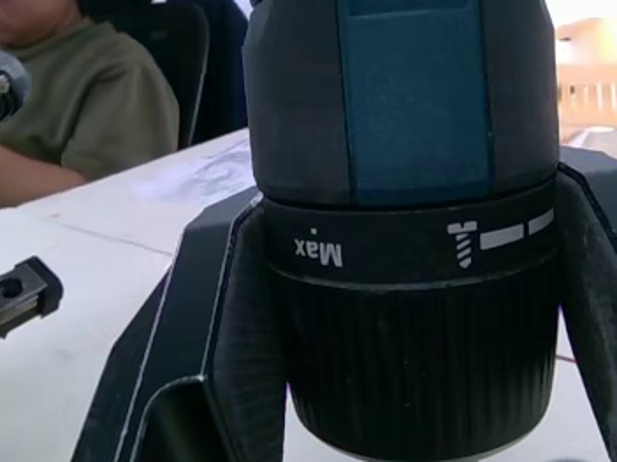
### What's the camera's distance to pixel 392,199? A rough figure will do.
7 centimetres

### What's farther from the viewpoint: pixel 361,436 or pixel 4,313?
Pixel 4,313

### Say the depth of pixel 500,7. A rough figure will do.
7 centimetres

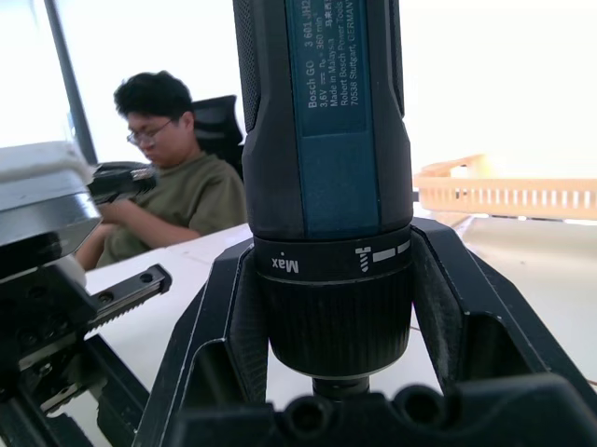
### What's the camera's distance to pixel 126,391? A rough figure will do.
13 centimetres

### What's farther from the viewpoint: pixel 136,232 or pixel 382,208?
Pixel 136,232

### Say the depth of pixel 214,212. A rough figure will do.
94 centimetres

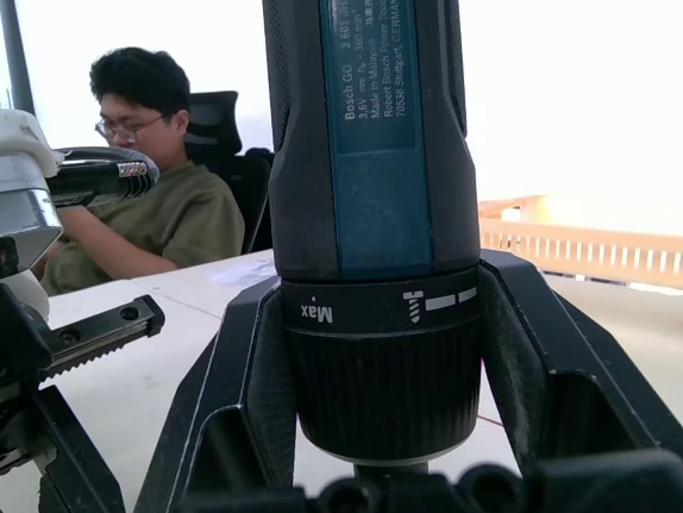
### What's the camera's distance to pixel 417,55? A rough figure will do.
7 centimetres

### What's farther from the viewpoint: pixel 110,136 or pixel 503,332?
Pixel 110,136

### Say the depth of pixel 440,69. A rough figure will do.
7 centimetres

